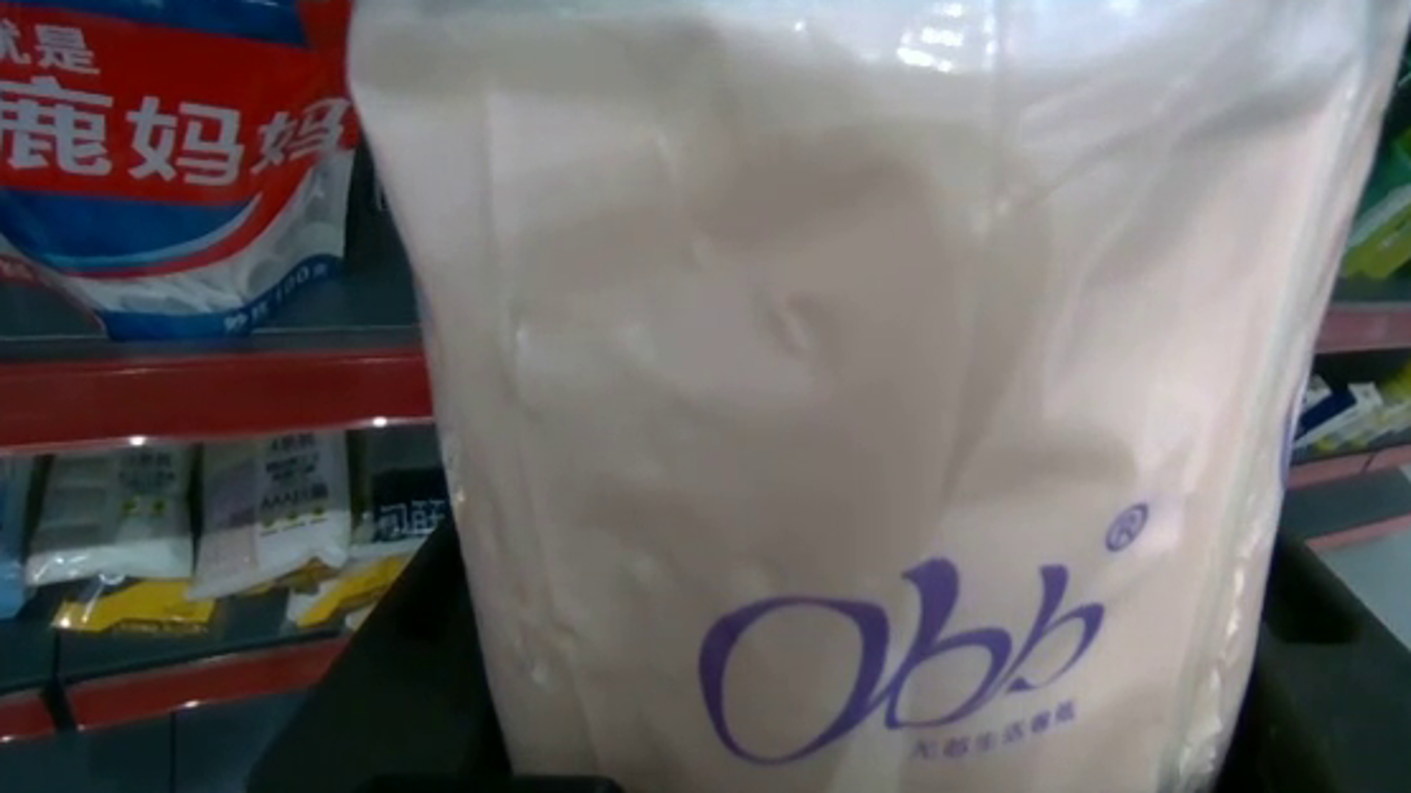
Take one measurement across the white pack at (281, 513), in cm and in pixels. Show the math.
Real span ≈ 11.4 cm
Edges: (205, 518), (349, 510)
Span in the image = √((349 − 205)² + (518 − 510)²) = 144 px
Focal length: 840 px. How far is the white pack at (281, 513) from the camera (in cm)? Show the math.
Depth = focal length × real span ÷ span in the image = 840 × 11.4 ÷ 144 = 66.5 cm
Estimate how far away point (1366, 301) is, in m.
0.728
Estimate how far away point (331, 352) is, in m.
0.358
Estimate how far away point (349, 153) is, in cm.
31.8
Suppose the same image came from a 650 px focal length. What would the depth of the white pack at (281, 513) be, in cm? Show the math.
Depth = focal length × real span ÷ span in the image = 650 × 11.4 ÷ 144 = 51.5 cm
